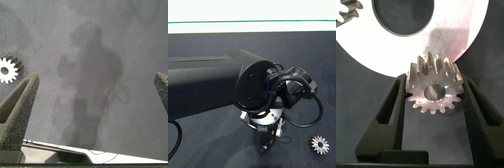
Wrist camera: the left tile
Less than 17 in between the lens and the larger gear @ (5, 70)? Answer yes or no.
yes
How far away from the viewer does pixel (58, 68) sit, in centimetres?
31.2
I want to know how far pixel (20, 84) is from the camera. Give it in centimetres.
10.7
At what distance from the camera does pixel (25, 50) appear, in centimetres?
29.9
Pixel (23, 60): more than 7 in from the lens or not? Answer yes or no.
yes
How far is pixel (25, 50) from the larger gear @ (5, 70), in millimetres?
55
